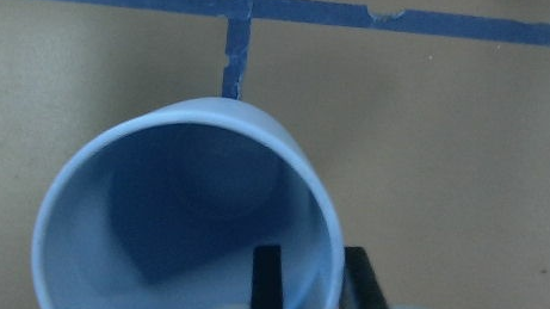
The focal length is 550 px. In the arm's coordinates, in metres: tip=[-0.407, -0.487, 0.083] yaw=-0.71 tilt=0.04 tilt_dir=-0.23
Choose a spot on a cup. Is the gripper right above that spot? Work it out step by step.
Cup: pixel (155, 216)
Spot straight below the gripper: (308, 282)
Offset right in the picture ≈ -0.053 m
Offset up in the picture ≈ 0.003 m
Picture right, in the arm's axes = (cos(yaw), sin(yaw)) = (cos(-0.71), sin(-0.71)) = (0.758, -0.652)
Picture up, in the arm's axes = (-sin(yaw), cos(yaw)) = (0.652, 0.758)
Move = offset right · picture right + offset up · picture up = -0.053 · (0.758, -0.652) + 0.003 · (0.652, 0.758) = (-0.038, 0.037) m
Goal = tip + move = (-0.407, -0.487) + (-0.038, 0.037) = (-0.445, -0.450) m
Distance to move = √((-0.038)² + 0.037²) = 0.053 m
Lined up (within 0.02 m)? 0.053 ≥ 0.02, so no
